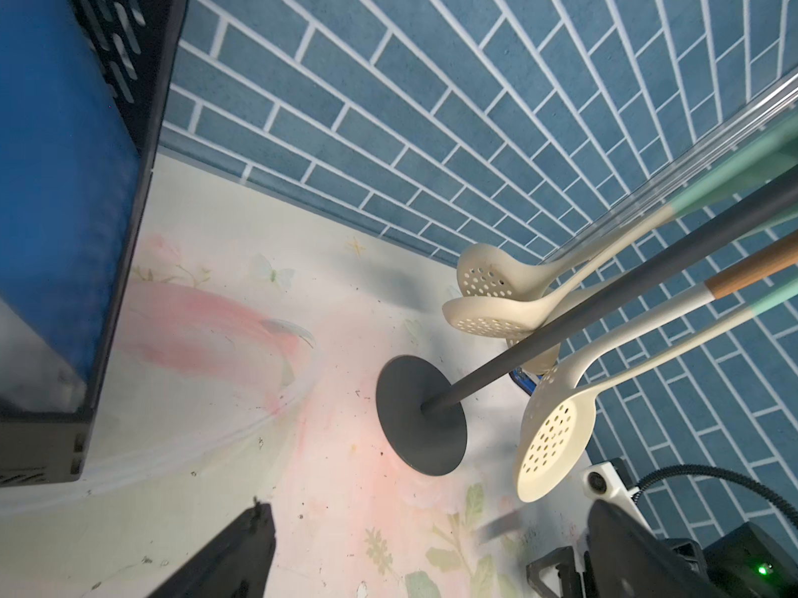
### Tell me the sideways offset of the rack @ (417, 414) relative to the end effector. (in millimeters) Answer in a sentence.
Compared with the fingertips, the rack @ (417, 414) sits off to the side by 14mm to the left.

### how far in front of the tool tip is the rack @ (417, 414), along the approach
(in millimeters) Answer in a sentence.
The fingertips would draw level with the rack @ (417, 414) after a forward move of 242mm.

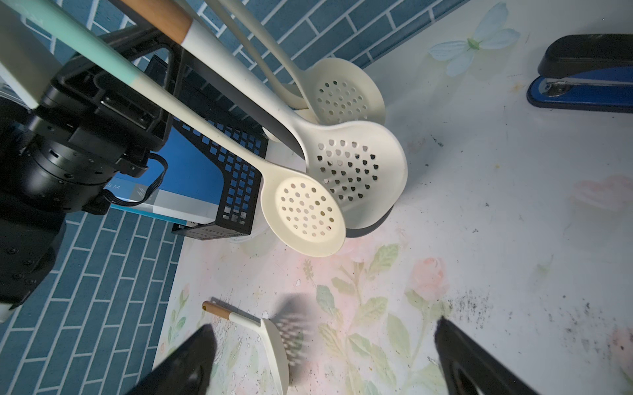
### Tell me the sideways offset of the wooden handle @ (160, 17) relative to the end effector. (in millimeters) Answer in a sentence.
Compared with the fingertips, the wooden handle @ (160, 17) sits off to the side by 90mm to the left.

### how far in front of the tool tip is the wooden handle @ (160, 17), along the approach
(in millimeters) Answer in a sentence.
The fingertips would draw level with the wooden handle @ (160, 17) after a forward move of 90mm.

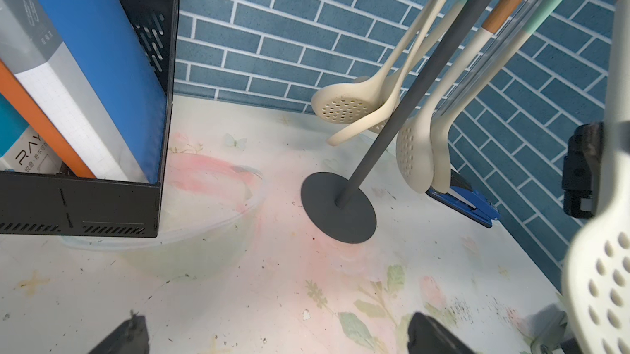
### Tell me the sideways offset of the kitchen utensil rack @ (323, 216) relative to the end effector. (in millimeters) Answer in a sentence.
Compared with the fingertips, the kitchen utensil rack @ (323, 216) sits off to the side by 74mm to the right.

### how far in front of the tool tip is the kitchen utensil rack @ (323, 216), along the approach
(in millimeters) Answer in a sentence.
The fingertips would draw level with the kitchen utensil rack @ (323, 216) after a forward move of 299mm.

